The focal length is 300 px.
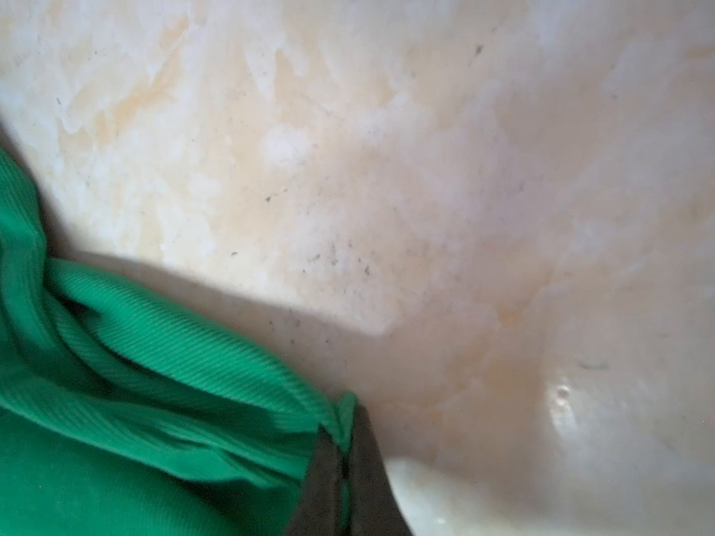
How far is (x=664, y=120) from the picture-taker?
0.223ft

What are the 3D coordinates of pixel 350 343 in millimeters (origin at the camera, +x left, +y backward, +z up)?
(2, -96, -22)

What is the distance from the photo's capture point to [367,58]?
0.08 meters

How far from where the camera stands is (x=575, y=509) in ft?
0.27

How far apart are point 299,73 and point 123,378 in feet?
0.40

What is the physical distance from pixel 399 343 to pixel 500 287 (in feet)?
0.10

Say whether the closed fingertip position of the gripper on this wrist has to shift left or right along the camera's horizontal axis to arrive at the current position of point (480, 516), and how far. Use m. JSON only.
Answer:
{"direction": "right", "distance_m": 0.041}

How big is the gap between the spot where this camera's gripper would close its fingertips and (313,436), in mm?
10

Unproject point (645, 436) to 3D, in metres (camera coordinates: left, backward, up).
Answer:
(-0.069, -0.077, -0.038)

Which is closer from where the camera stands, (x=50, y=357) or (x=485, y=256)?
(x=485, y=256)

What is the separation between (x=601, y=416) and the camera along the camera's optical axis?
0.08 m

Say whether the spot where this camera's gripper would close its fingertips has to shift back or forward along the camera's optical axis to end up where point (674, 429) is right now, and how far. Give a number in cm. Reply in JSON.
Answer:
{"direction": "back", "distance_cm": 2.0}

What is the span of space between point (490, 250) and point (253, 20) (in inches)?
3.82

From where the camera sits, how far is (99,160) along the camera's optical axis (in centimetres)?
11.8

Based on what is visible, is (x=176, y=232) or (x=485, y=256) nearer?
(x=485, y=256)

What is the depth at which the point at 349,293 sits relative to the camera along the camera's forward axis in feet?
0.31

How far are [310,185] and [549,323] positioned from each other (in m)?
0.07

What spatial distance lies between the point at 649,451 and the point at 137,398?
160mm

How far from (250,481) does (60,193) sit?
5.56 inches

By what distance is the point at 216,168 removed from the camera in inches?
4.03

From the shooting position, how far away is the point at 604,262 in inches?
2.93

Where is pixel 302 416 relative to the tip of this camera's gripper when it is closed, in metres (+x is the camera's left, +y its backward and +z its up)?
(0.012, -0.002, 0.004)

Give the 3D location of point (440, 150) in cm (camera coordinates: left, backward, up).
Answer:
(-2.2, -8.1, 3.0)

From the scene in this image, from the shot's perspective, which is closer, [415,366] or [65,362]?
[415,366]

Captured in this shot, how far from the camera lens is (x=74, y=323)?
11.6 cm
